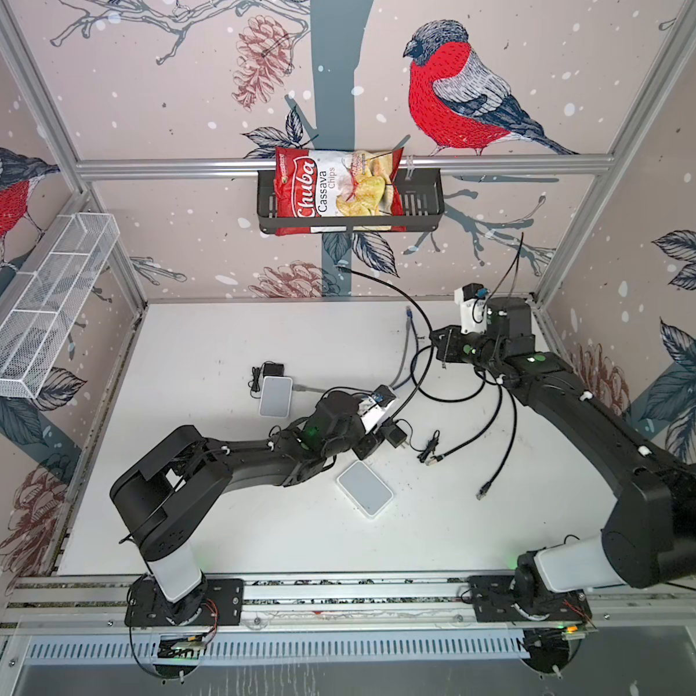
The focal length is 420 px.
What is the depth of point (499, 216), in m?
1.101
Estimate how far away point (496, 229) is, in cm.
113.1
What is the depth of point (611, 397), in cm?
99.0
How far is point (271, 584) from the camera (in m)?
0.772
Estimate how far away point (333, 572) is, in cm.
76.5
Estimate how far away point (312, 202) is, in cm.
91.1
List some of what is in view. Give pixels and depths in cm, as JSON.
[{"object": "black adapter with bundled cord", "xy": [268, 369], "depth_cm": 105.1}, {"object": "red cassava chips bag", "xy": [309, 182], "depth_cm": 90.7}]
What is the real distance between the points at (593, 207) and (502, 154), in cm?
27.6
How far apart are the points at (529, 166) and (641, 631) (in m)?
0.939
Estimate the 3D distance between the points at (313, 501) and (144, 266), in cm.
80.3
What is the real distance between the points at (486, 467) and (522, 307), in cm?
42.1
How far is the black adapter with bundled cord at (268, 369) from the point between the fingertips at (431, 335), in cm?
40.9
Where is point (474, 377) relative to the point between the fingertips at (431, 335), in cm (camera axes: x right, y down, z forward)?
5.4, 7.6, -9.8
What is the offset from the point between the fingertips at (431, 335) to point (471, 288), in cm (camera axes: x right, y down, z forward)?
4.6, -8.6, -10.0
